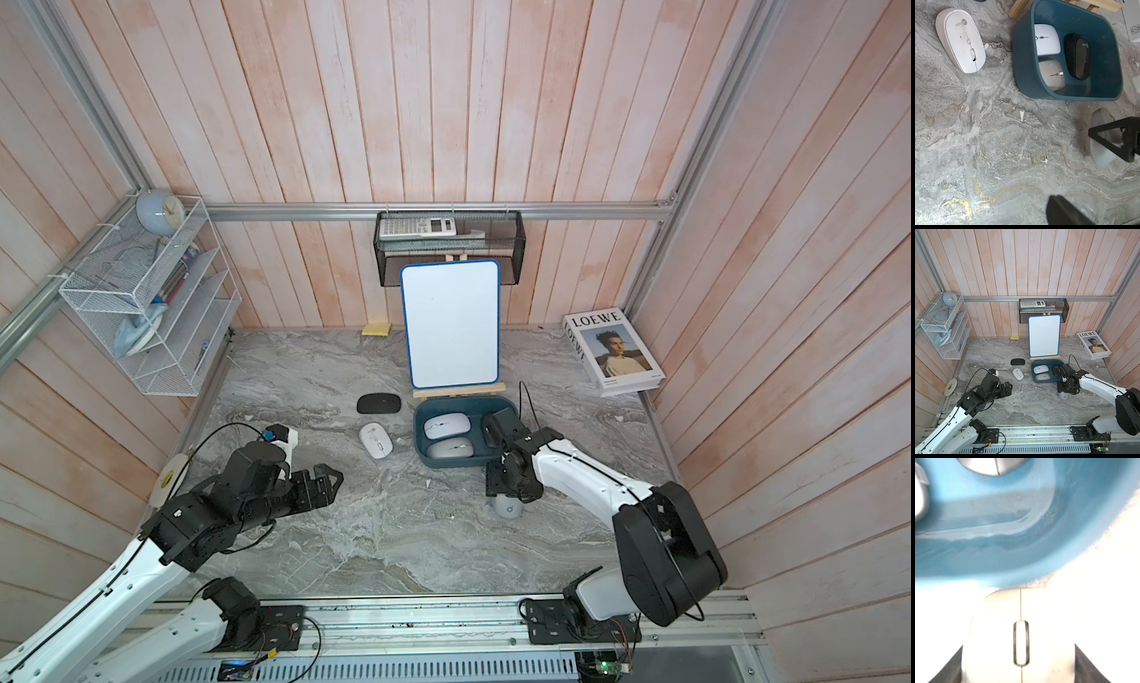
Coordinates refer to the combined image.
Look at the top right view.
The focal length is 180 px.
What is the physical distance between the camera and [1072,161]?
409mm

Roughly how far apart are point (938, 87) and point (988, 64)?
3.85 inches

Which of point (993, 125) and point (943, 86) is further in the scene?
point (993, 125)

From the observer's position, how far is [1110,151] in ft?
1.297

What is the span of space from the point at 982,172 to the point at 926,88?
14.4cm

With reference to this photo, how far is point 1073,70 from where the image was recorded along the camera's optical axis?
42.4cm

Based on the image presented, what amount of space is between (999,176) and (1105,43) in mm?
347

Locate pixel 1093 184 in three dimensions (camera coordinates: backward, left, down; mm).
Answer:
(-446, -124, 139)

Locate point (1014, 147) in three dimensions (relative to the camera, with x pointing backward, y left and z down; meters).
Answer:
(-0.314, 0.024, 0.056)

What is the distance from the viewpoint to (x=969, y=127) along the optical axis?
0.260 metres

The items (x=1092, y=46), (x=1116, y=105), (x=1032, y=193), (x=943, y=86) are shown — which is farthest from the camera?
(x=1116, y=105)

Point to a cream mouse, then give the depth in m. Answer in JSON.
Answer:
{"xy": [1052, 74], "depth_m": 0.359}

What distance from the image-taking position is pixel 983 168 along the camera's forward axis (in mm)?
271

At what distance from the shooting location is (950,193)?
23.1 centimetres

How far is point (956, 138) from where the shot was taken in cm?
24.4

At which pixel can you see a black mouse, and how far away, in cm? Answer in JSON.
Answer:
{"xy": [1077, 57], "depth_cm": 42.2}

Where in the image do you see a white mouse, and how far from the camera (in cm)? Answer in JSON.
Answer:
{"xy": [1046, 40], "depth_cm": 35.5}

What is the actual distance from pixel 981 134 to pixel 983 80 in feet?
0.269

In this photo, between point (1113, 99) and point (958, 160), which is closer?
point (958, 160)

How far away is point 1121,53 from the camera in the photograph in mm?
606
